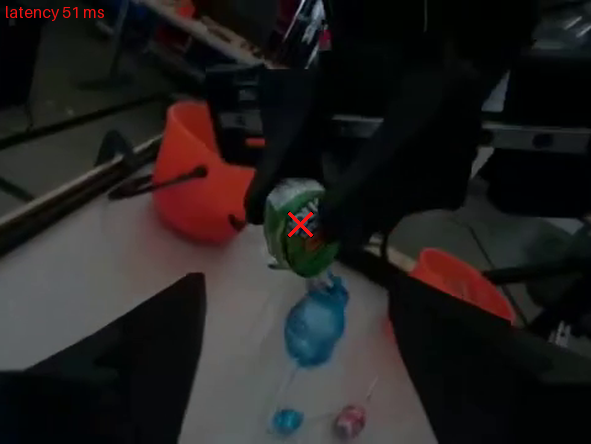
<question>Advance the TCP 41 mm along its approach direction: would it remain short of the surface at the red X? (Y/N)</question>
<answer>N</answer>
